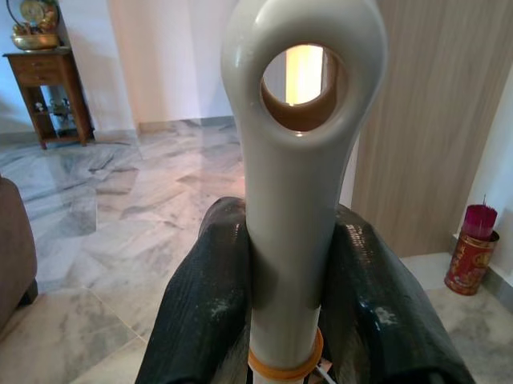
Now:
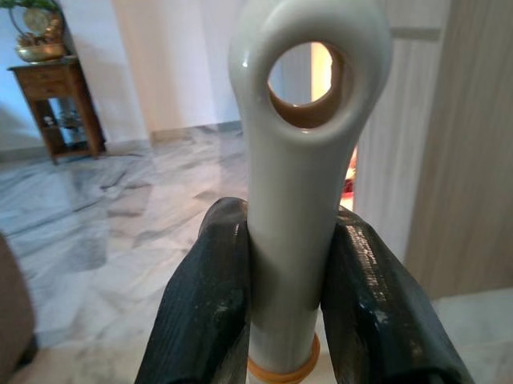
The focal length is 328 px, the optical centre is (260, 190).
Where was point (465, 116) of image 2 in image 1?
[393, 107]
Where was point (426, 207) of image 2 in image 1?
[364, 180]
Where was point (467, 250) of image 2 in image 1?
[399, 219]
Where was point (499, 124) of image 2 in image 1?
[420, 115]
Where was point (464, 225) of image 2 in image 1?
[396, 196]
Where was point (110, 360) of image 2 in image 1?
[100, 302]
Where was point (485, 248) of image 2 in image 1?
[413, 217]
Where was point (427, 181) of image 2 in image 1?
[365, 158]
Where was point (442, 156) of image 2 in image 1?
[377, 138]
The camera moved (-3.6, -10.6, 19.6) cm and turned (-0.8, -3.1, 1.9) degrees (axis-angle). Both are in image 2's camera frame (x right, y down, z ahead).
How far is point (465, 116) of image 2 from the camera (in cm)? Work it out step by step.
In image 1: (393, 107)
Lens distortion: small
Corrected for the turn = (393, 107) rotated by (0.8, 3.1, -1.9) degrees = (412, 95)
Disparity in x = 412 - 465 = -53 px
Pixels from centre = 412 - 260 = 152 px
Depth = (focal length · move right - pixels from centre · move ahead) / disparity = (328 · (-3.6) - 152 · 19.6) / (-53) = (-1180.8 - 2979.2) / (-53) = -4160 / (-53) = 78.5 cm
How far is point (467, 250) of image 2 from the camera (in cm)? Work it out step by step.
In image 1: (399, 219)
Lens distortion: small
Corrected for the turn = (399, 219) rotated by (0.8, 3.1, -1.9) degrees = (421, 210)
Disparity in x = 421 - 467 = -46 px
Pixels from centre = 421 - 260 = 161 px
Depth = (focal length · move right - pixels from centre · move ahead) / disparity = (328 · (-3.6) - 161 · 19.6) / (-46) = (-1180.8 - 3155.6) / (-46) = -4336.4 / (-46) = 94.3 cm
